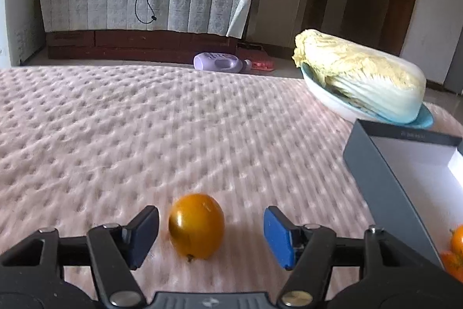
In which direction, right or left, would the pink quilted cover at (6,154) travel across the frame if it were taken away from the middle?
left
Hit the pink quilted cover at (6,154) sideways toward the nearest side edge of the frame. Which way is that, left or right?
left
